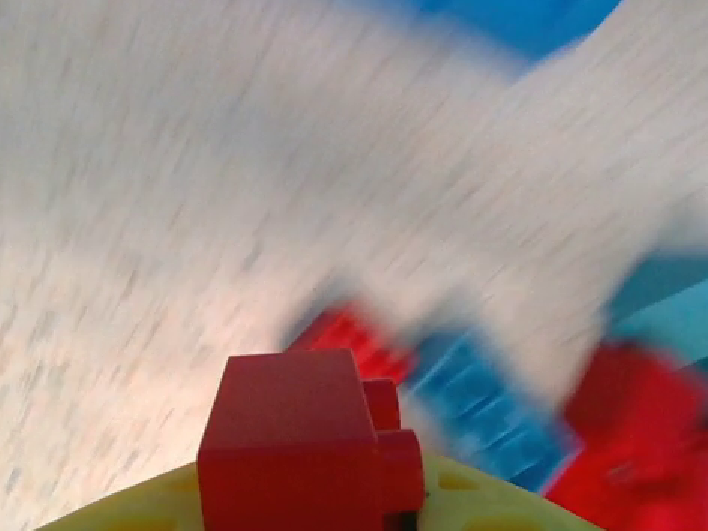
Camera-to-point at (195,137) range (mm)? About 194 millimeters.
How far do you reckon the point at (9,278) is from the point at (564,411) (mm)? About 210 millimeters.
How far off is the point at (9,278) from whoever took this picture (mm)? About 171 millimeters.
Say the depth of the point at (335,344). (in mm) About 189 millimeters.
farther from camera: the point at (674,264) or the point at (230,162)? The point at (674,264).
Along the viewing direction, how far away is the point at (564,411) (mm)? About 241 millimeters.
